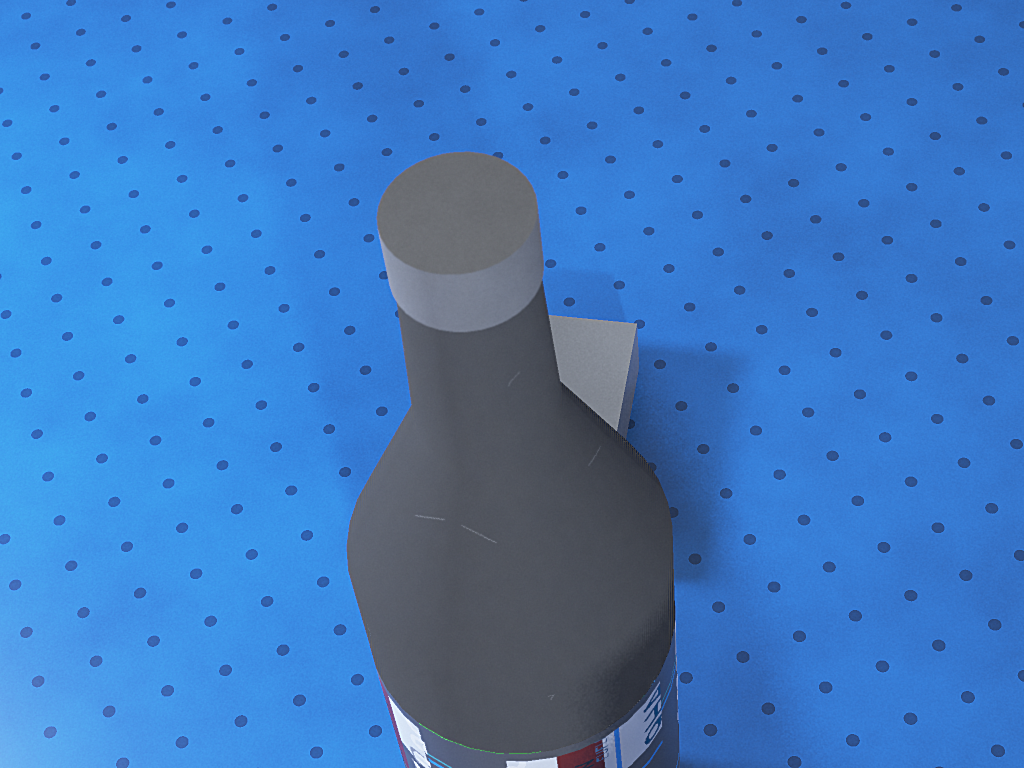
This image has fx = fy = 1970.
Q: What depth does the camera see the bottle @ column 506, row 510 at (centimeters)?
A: 41.1 cm.
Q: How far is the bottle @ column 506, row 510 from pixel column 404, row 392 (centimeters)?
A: 30.7 cm.
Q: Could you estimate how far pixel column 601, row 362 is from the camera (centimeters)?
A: 68.3 cm.
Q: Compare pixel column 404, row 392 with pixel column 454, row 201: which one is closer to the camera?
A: Pixel column 454, row 201.
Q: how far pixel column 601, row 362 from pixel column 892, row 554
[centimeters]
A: 11.9 cm.
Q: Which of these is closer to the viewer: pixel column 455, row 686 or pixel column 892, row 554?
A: Pixel column 455, row 686.
